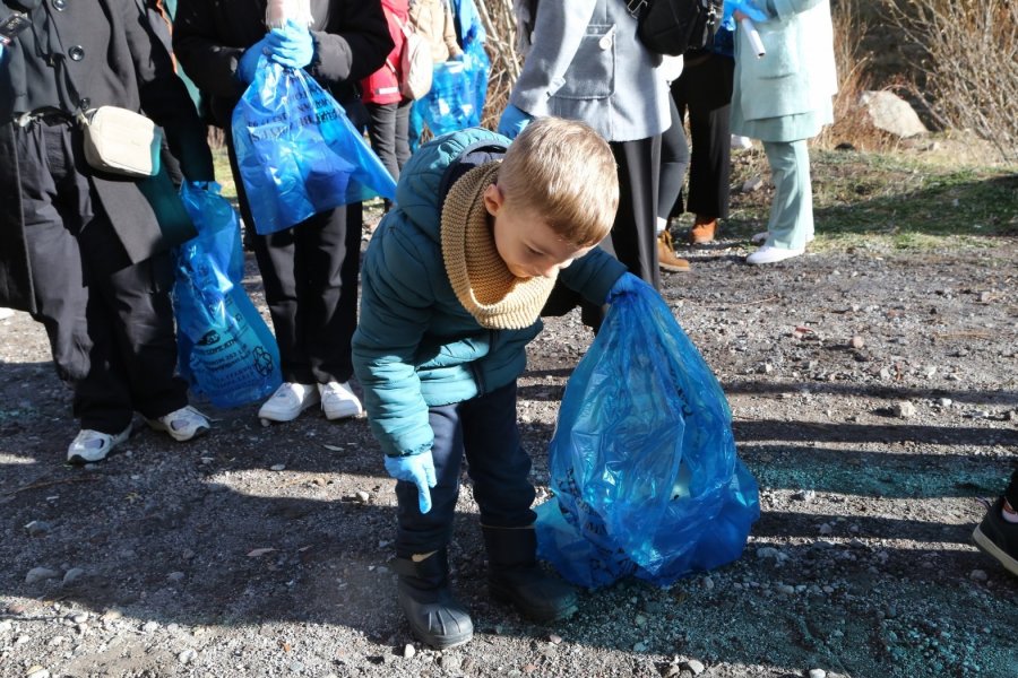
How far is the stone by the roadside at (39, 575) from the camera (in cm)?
264.8
